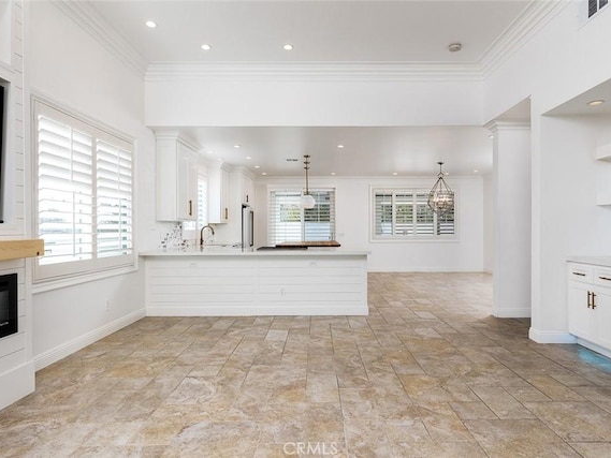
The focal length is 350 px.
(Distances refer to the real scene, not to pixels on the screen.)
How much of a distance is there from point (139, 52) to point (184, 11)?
119 cm

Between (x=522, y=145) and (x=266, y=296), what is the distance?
4.04 metres

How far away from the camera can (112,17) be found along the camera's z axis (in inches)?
144

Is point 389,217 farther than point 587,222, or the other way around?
point 389,217

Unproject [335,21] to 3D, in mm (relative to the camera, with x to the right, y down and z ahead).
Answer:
(316, -2149, 3607)

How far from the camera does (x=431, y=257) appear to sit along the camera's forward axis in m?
9.58

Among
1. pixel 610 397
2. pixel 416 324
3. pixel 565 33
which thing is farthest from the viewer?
pixel 416 324

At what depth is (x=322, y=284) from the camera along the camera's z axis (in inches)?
193

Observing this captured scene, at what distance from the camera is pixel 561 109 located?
131 inches

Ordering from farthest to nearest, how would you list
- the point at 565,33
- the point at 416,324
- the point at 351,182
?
the point at 351,182, the point at 416,324, the point at 565,33

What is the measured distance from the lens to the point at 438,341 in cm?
365

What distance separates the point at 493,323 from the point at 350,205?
583 centimetres

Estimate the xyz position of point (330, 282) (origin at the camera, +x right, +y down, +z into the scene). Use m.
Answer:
(0.35, 0.75, 4.89)

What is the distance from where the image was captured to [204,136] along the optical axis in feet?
17.5

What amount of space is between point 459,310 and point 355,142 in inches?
119

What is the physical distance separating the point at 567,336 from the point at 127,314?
16.5ft

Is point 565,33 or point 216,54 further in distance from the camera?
point 216,54

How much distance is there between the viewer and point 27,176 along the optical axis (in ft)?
8.64

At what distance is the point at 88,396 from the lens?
2.57 meters

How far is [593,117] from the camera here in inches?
136

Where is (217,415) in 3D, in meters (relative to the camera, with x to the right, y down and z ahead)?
(-0.56, 1.20, 2.26)

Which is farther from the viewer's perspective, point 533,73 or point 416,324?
point 416,324

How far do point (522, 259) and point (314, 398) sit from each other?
366cm
